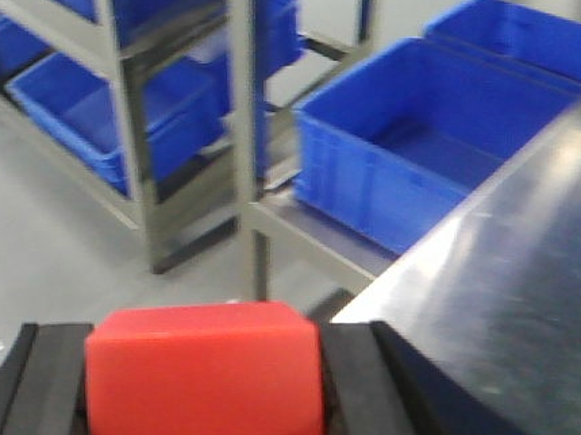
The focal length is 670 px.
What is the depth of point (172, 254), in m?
1.52
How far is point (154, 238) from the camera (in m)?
1.44
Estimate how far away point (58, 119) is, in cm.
153.8
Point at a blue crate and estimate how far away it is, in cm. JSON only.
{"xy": [400, 135], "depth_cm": 115.0}
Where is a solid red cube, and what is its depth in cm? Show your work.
Pixel: (206, 392)
Edges: (91, 427), (322, 416)
Apparent size = √((322 − 91)² + (427 − 416)²) = 231 px
Physical size ≈ 3.3 cm
Depth = focal length × physical size ÷ apparent size = 670 × 3.3 ÷ 231 = 9.6 cm
